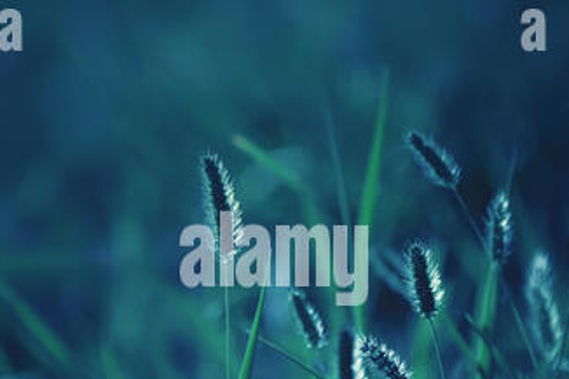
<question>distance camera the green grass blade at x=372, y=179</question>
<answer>roughly 21.0 inches</answer>
